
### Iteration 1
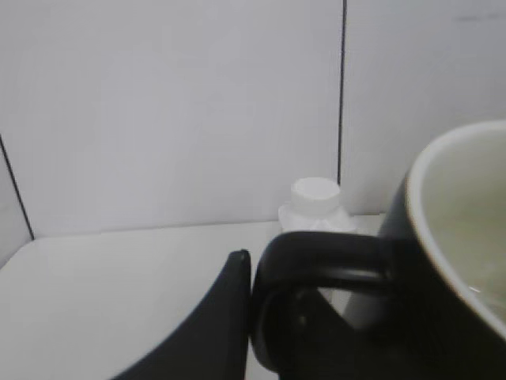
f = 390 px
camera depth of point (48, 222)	0.493 m.
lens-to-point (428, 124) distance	0.455 m.

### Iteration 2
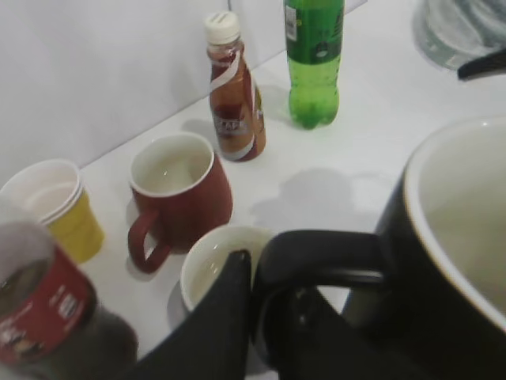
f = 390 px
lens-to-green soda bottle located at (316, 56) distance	0.406 m.

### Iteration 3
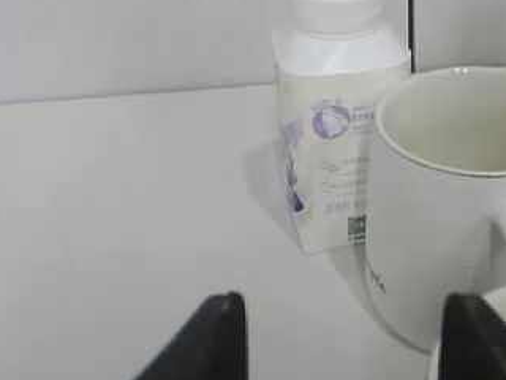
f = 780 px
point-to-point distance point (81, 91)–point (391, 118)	0.279 m.
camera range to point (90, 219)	0.406 m.
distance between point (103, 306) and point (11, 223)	0.090 m.
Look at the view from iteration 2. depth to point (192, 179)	0.387 m.
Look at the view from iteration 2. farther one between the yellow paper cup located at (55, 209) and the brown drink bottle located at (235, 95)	The brown drink bottle.
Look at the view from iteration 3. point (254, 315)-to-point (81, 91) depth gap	0.192 m.
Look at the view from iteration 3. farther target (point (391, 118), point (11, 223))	Point (11, 223).
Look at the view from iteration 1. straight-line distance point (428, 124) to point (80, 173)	0.414 m.
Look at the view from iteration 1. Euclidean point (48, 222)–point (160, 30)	0.278 m.
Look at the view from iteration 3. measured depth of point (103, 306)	0.348 m.
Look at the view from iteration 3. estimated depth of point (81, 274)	0.369 m.
